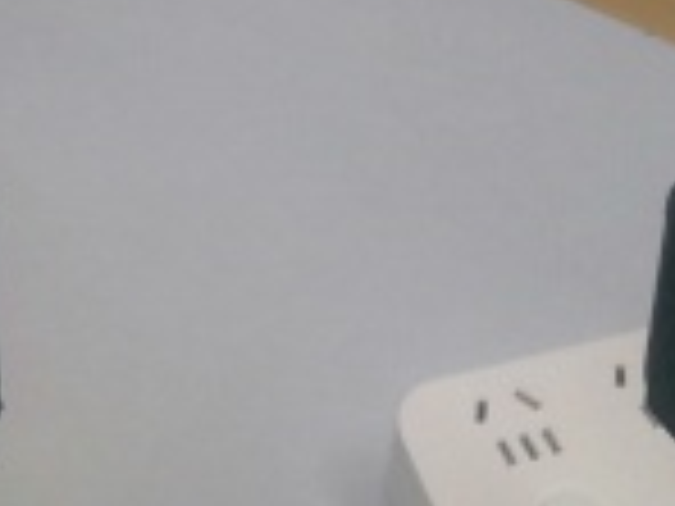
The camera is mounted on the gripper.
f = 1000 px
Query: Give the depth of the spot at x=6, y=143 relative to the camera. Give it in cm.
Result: 40.3 cm
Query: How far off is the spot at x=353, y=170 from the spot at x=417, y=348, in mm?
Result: 94 mm
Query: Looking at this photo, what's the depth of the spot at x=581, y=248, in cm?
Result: 37.1 cm
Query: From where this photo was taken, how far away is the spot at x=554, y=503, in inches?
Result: 10.0 in
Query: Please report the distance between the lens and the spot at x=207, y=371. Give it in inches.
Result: 12.6 in
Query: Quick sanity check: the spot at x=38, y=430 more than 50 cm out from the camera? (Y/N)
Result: N
